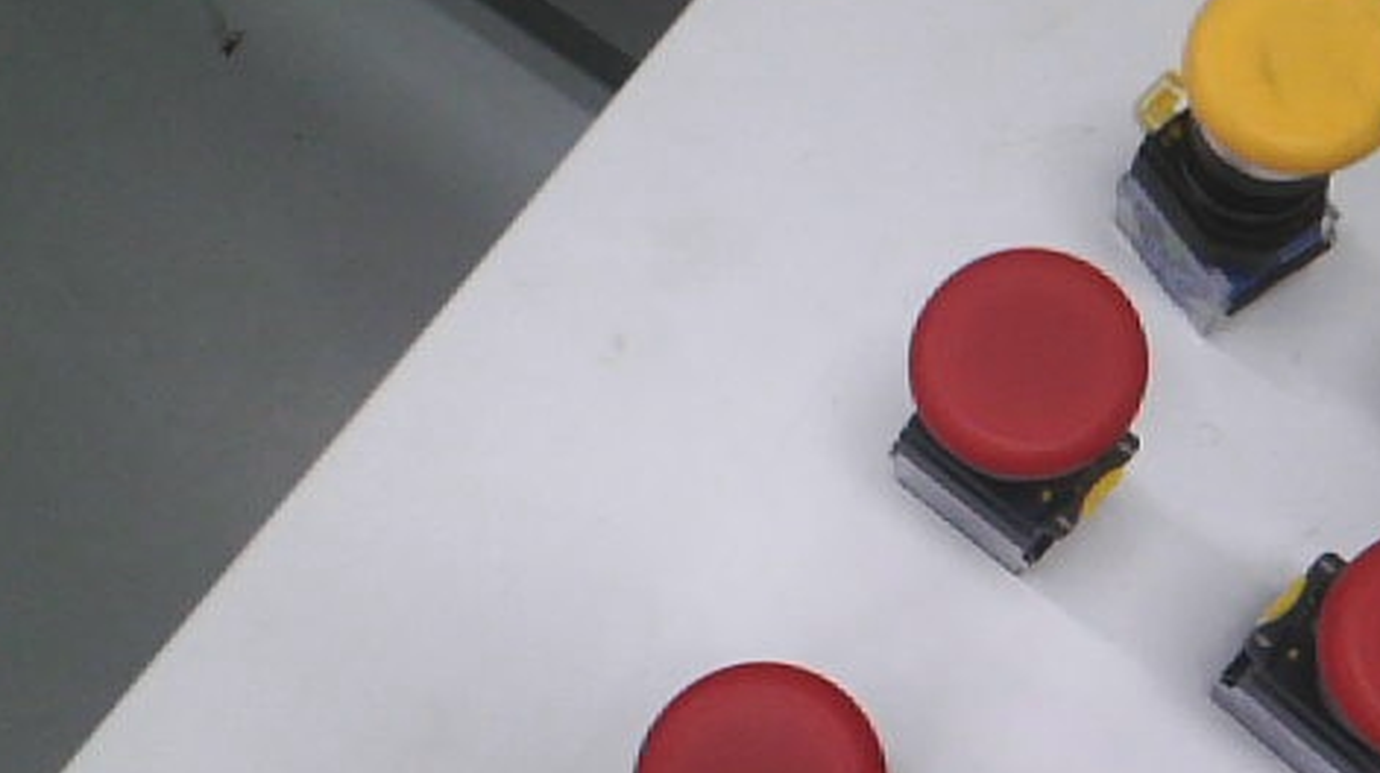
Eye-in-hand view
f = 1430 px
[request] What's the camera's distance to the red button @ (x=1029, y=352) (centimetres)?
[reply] 22.8 centimetres
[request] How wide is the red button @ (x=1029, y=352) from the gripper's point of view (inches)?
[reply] 1.5 inches
